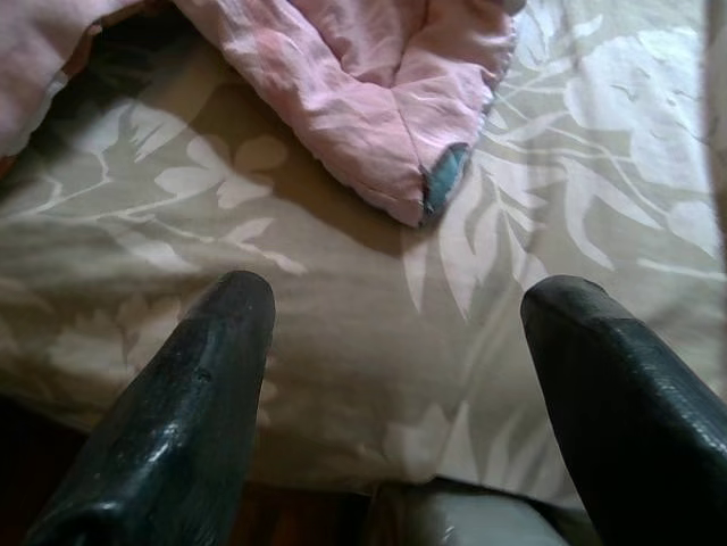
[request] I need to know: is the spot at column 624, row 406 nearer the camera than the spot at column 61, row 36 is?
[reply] yes
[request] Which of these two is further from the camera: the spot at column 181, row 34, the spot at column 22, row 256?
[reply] spot at column 181, row 34
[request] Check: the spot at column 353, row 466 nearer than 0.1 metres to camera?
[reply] no
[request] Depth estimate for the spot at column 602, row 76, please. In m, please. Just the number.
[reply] 0.257
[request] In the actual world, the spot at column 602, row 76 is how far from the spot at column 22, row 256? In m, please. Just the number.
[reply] 0.311
